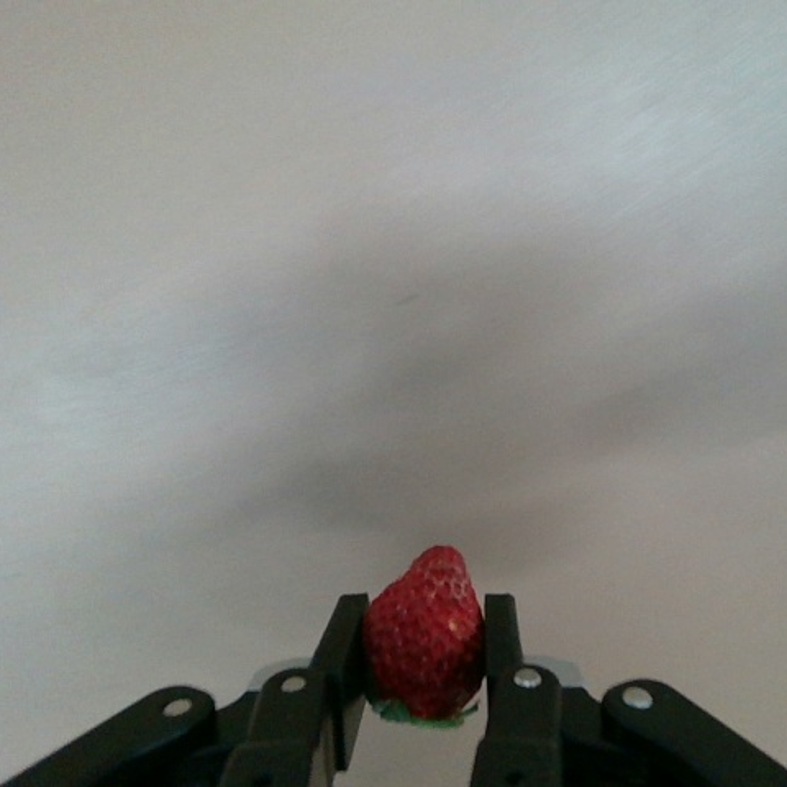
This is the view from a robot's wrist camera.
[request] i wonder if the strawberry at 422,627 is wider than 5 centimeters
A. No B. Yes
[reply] A
